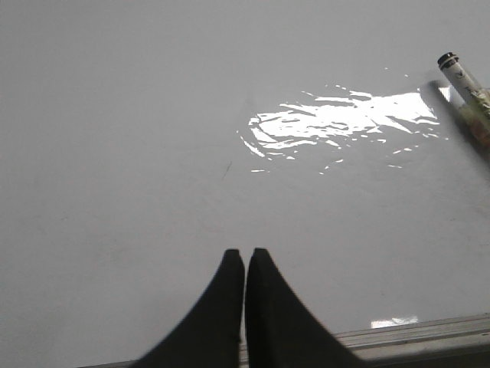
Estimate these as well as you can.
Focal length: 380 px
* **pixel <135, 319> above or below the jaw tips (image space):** below
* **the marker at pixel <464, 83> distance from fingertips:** 10 in
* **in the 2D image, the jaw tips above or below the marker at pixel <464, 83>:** below
